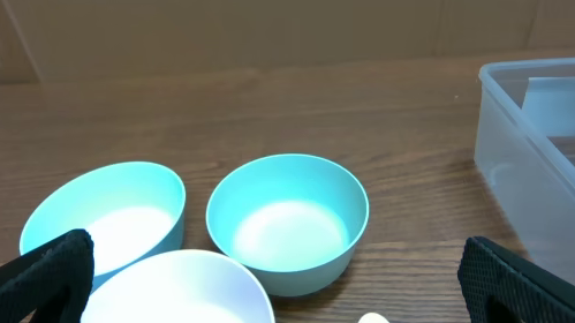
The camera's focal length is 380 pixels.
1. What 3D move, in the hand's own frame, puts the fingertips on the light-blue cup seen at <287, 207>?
right 0.6 centimetres, then down 14.6 centimetres, then forward 19.2 centimetres
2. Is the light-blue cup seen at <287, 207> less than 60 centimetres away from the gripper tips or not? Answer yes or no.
yes
